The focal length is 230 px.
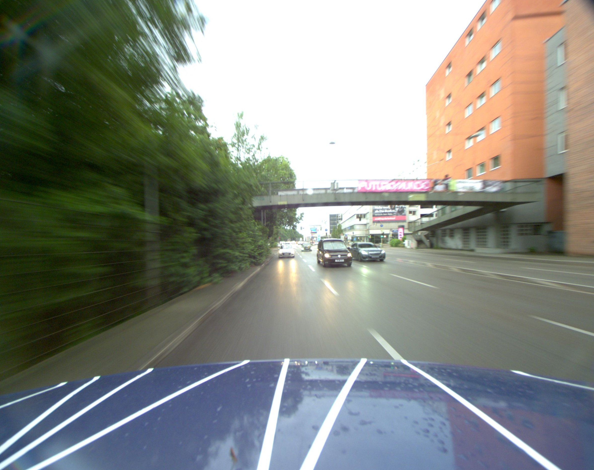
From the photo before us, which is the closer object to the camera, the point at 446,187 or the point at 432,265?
the point at 432,265

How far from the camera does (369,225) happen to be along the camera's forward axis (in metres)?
76.2

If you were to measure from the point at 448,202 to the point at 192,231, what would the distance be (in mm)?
20355

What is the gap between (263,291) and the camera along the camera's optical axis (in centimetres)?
801

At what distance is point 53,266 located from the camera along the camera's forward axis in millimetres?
2894

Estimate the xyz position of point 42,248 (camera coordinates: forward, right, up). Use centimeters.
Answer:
(299, -354, -19)

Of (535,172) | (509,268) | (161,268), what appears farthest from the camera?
(535,172)

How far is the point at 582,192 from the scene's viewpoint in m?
17.3

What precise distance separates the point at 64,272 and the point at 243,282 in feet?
20.4

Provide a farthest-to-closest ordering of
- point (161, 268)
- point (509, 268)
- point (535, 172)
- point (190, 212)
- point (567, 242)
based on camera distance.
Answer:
point (535, 172)
point (567, 242)
point (509, 268)
point (190, 212)
point (161, 268)

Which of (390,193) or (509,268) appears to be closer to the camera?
(509,268)

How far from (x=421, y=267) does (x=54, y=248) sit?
1464 cm

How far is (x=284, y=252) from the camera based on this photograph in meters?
24.3

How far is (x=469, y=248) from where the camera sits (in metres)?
30.2

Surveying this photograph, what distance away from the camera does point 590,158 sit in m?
16.9

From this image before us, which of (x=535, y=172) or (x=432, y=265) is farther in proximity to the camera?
(x=535, y=172)

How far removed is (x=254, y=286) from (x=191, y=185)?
5059mm

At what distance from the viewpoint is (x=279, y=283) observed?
30.9ft

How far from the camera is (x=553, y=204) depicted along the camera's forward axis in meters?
23.2

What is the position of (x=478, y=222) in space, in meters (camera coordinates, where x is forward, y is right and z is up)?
(28.36, 21.62, 1.43)

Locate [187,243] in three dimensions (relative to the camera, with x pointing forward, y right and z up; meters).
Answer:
(5.49, -2.71, -0.23)

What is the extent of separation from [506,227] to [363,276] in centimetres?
2342

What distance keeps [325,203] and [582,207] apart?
1817 cm
